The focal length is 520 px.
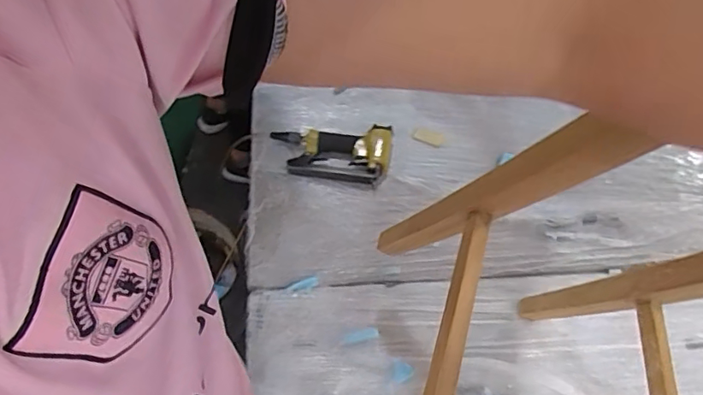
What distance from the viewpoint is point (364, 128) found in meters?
1.068

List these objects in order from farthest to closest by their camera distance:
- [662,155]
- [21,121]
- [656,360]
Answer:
[662,155], [656,360], [21,121]

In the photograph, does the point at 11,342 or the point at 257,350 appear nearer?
the point at 11,342

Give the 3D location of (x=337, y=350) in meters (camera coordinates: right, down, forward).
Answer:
(-0.023, 0.249, 0.849)

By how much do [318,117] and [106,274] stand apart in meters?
0.898

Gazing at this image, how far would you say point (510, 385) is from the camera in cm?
83.2

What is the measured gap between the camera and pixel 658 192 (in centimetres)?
102.7

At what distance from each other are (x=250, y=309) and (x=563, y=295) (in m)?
0.506

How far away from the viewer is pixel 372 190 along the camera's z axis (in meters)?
1.003

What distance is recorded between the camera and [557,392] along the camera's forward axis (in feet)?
2.713

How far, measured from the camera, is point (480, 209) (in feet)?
1.984

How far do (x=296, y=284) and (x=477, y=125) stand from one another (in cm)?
51.8

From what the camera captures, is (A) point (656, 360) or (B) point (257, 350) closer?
(A) point (656, 360)

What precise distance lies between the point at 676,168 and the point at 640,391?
0.490m

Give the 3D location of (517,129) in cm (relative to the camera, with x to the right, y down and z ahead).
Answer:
(35.2, -14.4, 110.8)

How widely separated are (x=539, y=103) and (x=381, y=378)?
0.635 m

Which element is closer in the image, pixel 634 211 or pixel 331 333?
pixel 331 333

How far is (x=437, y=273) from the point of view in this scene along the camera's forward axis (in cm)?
93.1

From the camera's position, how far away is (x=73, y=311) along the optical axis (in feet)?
0.700

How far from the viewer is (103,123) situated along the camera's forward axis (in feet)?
0.691

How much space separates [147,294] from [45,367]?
0.173 ft

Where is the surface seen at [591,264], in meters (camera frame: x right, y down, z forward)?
(0.438, 0.123, 0.956)

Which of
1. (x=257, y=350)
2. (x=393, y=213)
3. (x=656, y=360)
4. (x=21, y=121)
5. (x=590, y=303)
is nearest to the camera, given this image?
(x=21, y=121)
